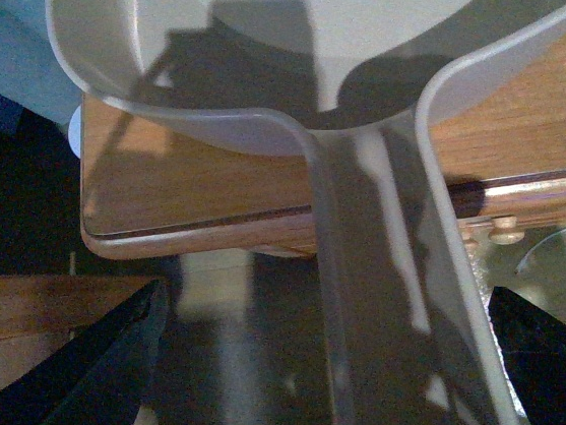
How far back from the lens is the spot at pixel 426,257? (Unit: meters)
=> 0.09 meters.
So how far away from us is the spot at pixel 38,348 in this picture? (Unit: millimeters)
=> It's roughly 449 millimeters from the lens.
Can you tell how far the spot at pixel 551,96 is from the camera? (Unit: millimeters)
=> Its depth is about 155 millimeters.
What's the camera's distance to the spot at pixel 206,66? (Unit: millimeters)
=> About 190 millimeters.
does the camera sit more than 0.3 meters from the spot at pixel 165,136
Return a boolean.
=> False
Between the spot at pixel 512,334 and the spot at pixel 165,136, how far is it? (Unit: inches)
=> Straight line: 6 inches.
